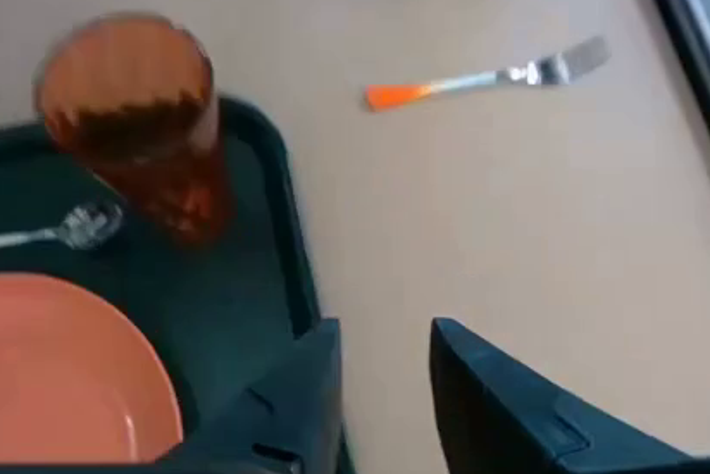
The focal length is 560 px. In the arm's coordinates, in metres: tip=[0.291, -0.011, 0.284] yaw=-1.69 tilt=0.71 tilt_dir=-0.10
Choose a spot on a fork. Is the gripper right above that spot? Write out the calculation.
Fork: at (488, 80)
Going straight down, the gripper lands at: (368, 430)
Offset right in the picture ≈ 0.106 m
Offset up in the picture ≈ 0.289 m
Picture right, in the arm's axes = (cos(yaw), sin(yaw)) = (cos(-1.69), sin(-1.69)) = (-0.119, -0.993)
Picture up, in the arm's axes = (-sin(yaw), cos(yaw)) = (0.993, -0.119)
Move = offset right × picture right + offset up × picture up = 0.106 × (-0.119, -0.993) + 0.289 × (0.993, -0.119) = (0.274, -0.140) m
Goal = tip + move = (0.291, -0.011) + (0.274, -0.140) = (0.565, -0.151) m
Distance to move = √(0.274² + (-0.140)²) = 0.308 m
Lined up (within 0.02 m)? 0.308 ≥ 0.02, so no
